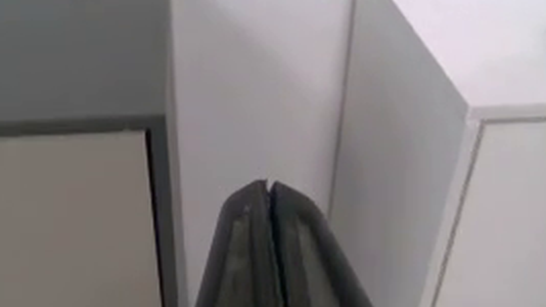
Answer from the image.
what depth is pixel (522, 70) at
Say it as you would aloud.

Sixteen inches

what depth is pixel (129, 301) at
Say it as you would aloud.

Sixteen inches

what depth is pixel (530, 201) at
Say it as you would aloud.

Sixteen inches

